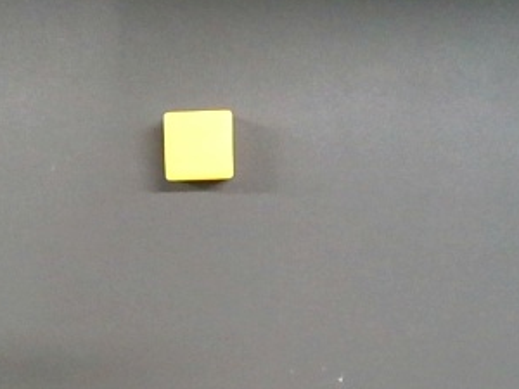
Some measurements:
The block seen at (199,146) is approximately 2.0 inches in width.
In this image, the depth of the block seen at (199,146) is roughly 19.3 inches.
